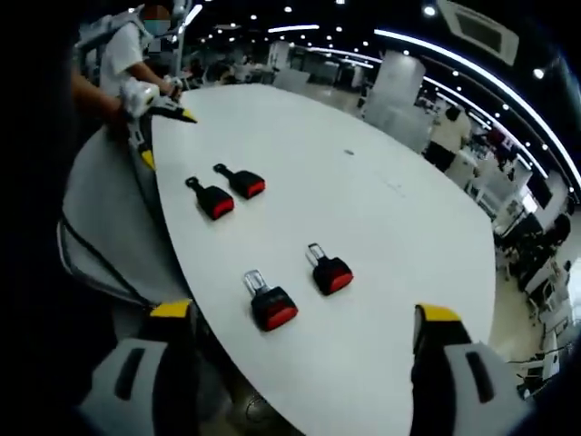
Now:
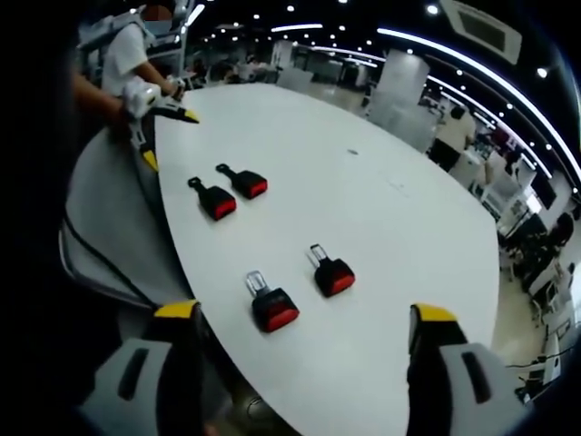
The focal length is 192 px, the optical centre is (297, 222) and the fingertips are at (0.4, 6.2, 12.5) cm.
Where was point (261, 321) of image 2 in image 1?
[260, 319]
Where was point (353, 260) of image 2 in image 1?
[350, 257]
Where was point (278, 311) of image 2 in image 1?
[277, 309]
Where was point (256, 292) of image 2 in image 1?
[255, 291]
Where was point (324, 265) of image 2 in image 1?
[322, 264]
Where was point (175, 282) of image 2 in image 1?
[173, 281]
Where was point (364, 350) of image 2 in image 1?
[367, 349]
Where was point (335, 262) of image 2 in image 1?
[333, 261]
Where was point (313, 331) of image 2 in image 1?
[313, 330]
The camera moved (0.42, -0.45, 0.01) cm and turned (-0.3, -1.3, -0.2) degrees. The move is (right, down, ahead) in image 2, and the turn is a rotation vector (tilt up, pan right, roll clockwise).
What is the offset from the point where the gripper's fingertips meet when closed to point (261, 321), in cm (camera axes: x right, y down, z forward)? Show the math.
Match in image 1: (260, 319)
Lens distortion: too large to triangulate
Estimated depth ≈ 21.2 cm
Right of the camera ≈ -4.4 cm
Down from the camera ≈ 12.1 cm
Offset = (right, down, depth) − fingertips = (-4.4, 12.1, 21.2) − (0.4, 6.2, 12.5) = (-4.8, 5.9, 8.7) cm
Between the fingers? no
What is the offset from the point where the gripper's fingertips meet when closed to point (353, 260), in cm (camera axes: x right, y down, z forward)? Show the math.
Match in image 1: (350, 257)
Lens distortion: small
Corrected for the turn = (350, 257) rotated by (0.3, 1.3, 0.2) degrees = (355, 256)
Shift in y = 256 − 260 = -4 px, too small to triangulate
Estimated depth ≈ 31.8 cm
Right of the camera ≈ 9.7 cm
Down from the camera ≈ 6.5 cm
Offset = (right, down, depth) − fingertips = (9.7, 6.5, 31.8) − (0.4, 6.2, 12.5) = (9.3, 0.3, 19.3) cm
Between the fingers? no
